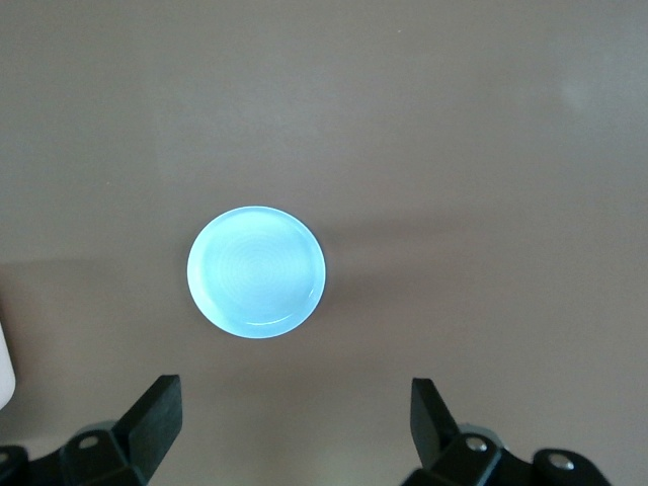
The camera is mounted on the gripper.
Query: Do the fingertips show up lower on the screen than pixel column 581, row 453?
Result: no
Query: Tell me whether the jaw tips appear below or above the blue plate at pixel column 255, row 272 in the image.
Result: below
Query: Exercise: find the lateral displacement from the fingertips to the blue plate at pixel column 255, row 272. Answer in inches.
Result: left: 3.3 in
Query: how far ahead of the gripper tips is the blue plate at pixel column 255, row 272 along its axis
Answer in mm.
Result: about 382 mm
